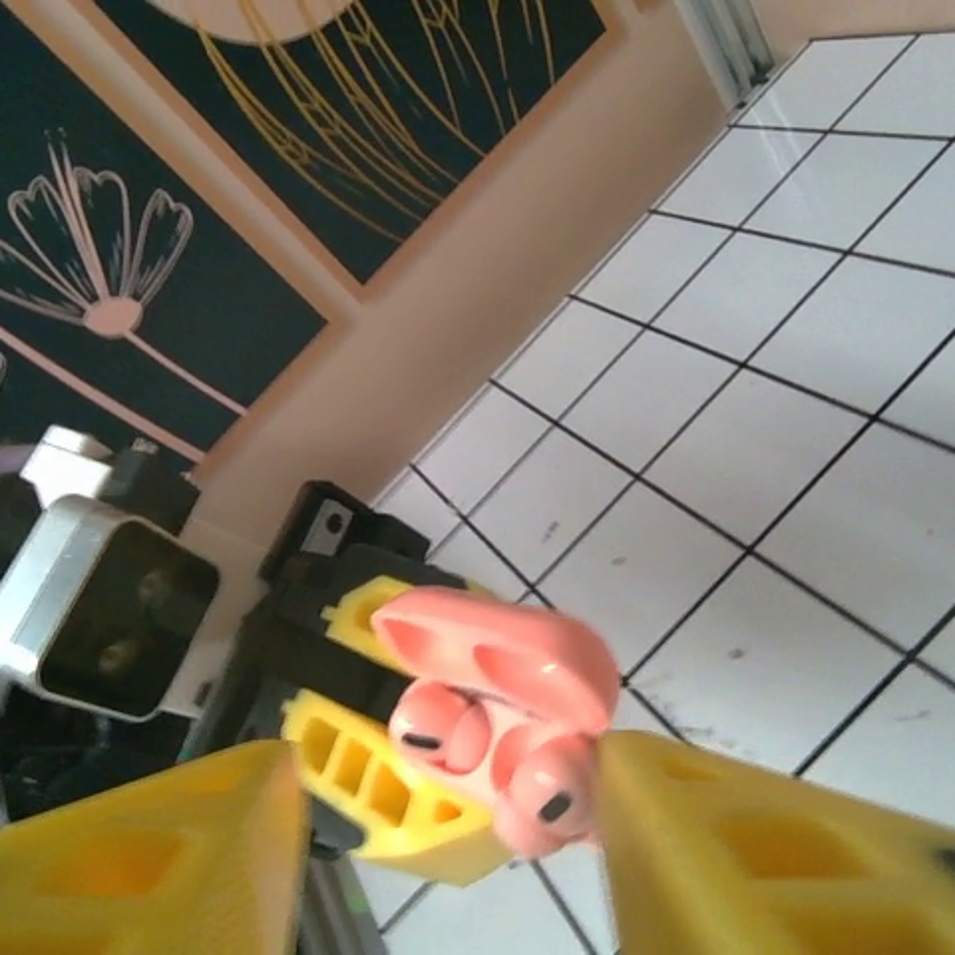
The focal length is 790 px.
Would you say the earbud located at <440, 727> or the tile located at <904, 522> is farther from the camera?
The tile
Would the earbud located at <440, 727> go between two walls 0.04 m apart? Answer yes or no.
Yes
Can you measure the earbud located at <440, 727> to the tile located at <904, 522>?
About 0.329 m
